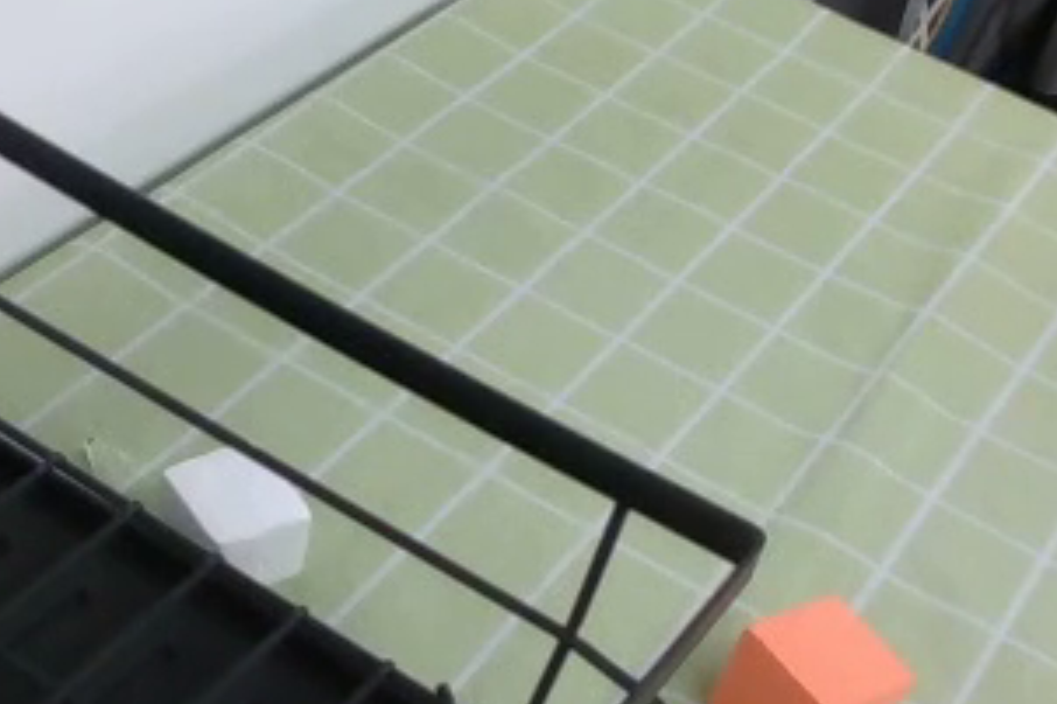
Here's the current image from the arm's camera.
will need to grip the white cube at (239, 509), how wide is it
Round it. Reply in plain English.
Side to side, the width of the white cube at (239, 509) is about 5 cm.
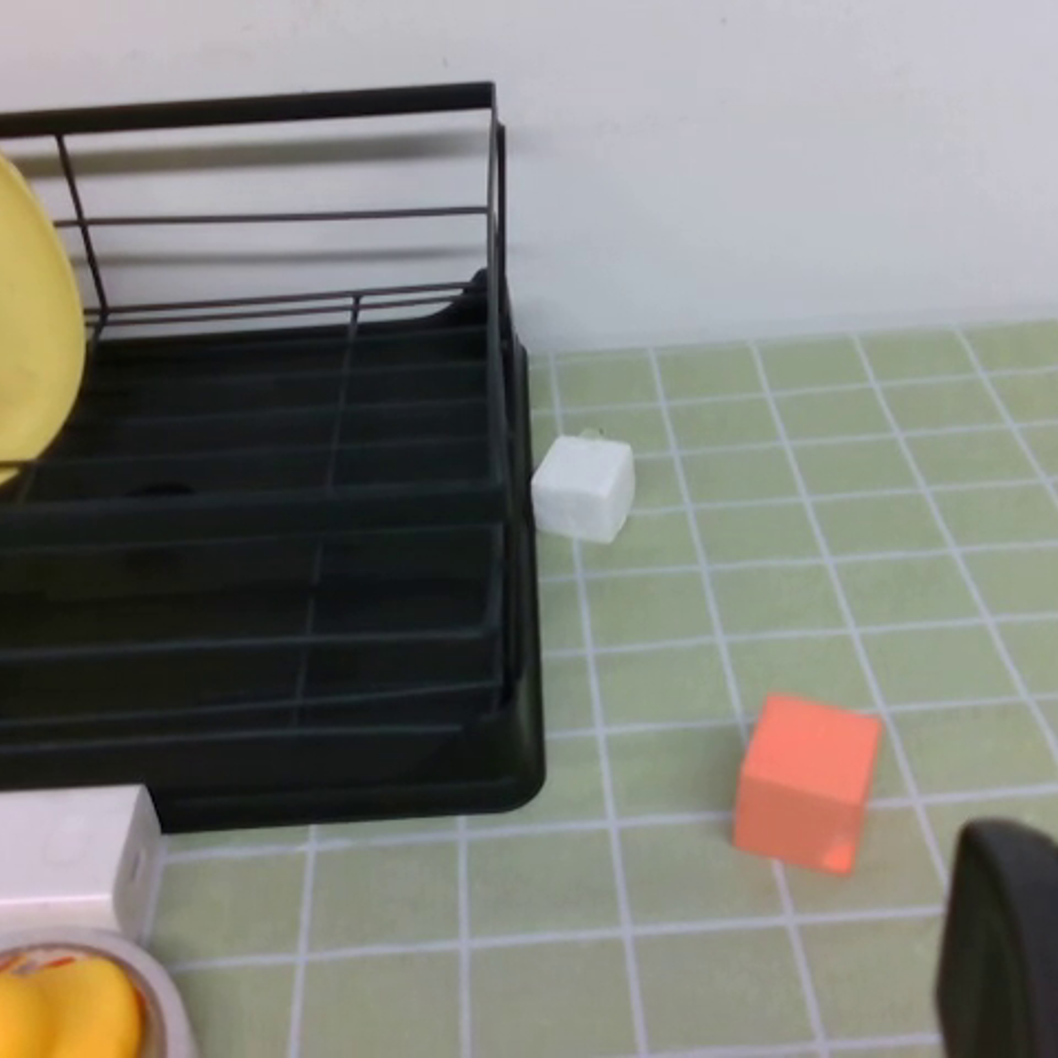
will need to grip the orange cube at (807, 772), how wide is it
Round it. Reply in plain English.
Side to side, the width of the orange cube at (807, 772) is about 3 cm.
